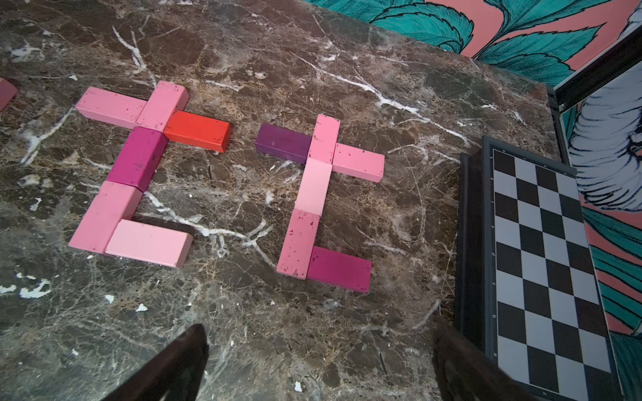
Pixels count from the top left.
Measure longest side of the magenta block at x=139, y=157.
0.058 m, roughly.
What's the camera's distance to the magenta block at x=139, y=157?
I'd say 0.222 m.
